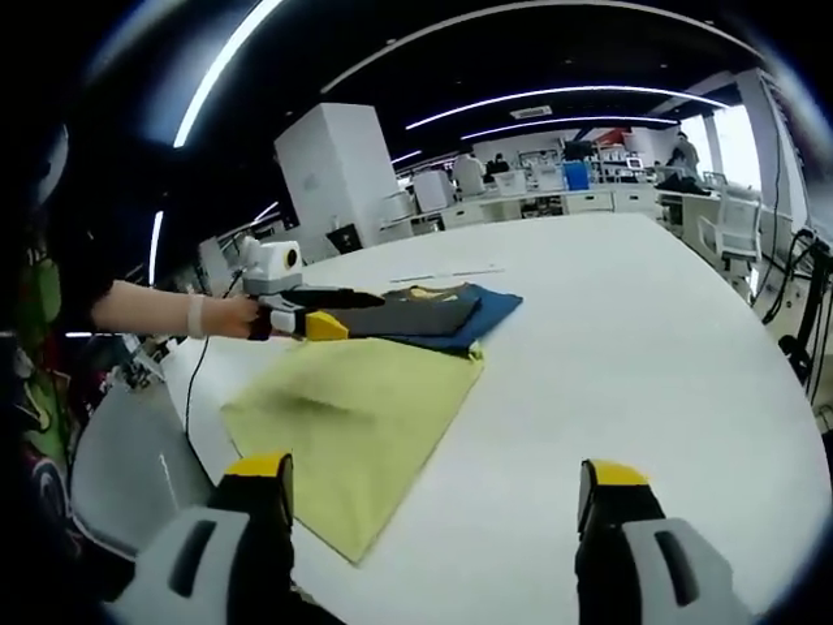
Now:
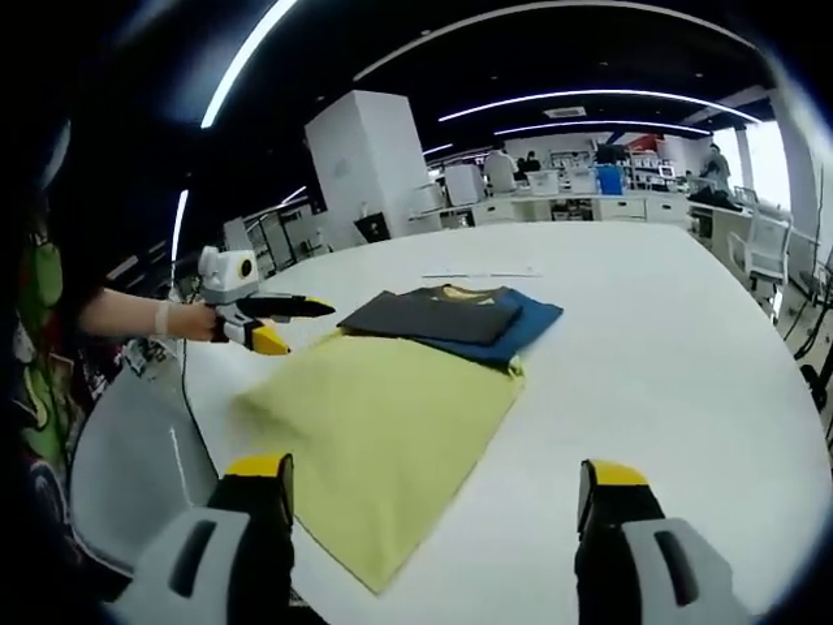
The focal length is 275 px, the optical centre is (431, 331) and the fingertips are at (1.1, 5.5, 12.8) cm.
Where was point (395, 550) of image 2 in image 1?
[370, 522]
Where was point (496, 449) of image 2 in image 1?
[458, 426]
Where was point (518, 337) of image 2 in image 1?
[478, 326]
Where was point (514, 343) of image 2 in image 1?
[474, 331]
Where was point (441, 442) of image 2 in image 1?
[408, 423]
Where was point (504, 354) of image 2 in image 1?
[464, 342]
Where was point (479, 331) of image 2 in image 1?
[442, 324]
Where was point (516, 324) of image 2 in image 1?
[476, 315]
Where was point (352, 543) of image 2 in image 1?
[331, 520]
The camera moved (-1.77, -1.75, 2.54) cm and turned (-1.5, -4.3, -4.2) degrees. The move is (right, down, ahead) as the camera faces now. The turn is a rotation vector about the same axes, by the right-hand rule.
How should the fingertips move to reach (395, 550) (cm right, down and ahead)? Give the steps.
Match in image 1: (370, 522)
Lens distortion: too large to triangulate
Depth ≈ 13.9 cm
Right of the camera ≈ -2.4 cm
Down from the camera ≈ 14.7 cm
Offset = (right, down, depth) - fingertips = (-2.4, 14.7, 13.9) - (1.1, 5.5, 12.8) = (-3.5, 9.2, 1.1) cm
Between the fingers? no
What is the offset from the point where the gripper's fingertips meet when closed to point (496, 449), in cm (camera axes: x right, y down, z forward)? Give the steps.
Match in image 1: (458, 426)
Lens distortion: too large to triangulate
Depth ≈ 20.0 cm
Right of the camera ≈ 5.2 cm
Down from the camera ≈ 9.4 cm
Offset = (right, down, depth) - fingertips = (5.2, 9.4, 20.0) - (1.1, 5.5, 12.8) = (4.1, 3.9, 7.2) cm
Between the fingers? no
